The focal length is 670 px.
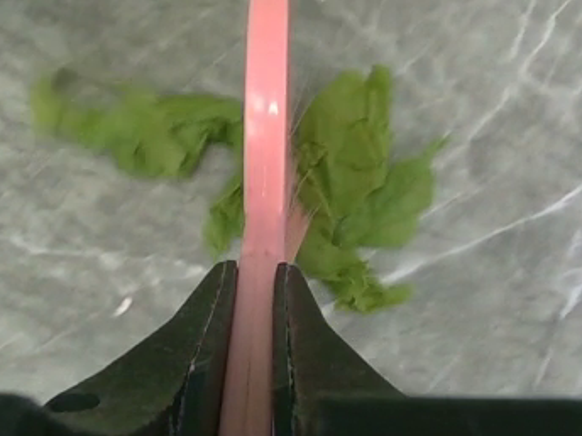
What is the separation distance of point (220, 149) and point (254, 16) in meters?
0.119

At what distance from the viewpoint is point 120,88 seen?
0.258m

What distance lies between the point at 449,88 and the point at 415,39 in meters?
0.029

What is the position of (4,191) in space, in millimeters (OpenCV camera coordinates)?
(-109, -10, 249)

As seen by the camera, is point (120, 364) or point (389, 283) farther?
point (389, 283)

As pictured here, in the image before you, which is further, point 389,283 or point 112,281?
point 389,283

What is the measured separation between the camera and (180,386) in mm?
80

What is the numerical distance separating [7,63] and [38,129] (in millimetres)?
26

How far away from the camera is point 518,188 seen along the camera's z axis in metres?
0.334

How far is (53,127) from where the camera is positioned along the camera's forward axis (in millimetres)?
252

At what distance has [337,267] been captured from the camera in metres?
0.291

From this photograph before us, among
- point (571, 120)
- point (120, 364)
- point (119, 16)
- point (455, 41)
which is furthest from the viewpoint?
point (571, 120)

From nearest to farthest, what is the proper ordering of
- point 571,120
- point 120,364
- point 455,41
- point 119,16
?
point 120,364 < point 119,16 < point 455,41 < point 571,120

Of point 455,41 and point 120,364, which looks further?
point 455,41

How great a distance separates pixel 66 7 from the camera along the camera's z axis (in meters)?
0.247

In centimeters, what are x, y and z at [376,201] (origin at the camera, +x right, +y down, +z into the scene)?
(3.9, -0.7, 30.4)

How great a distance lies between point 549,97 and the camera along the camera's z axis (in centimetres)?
33.2

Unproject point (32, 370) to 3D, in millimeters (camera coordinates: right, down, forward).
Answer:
(-103, 61, 263)

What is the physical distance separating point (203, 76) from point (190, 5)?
0.028m

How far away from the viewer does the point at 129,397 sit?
0.075 metres

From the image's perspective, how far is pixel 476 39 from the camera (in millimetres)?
312

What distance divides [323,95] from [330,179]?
1.44 inches

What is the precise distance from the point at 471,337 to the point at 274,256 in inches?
8.69
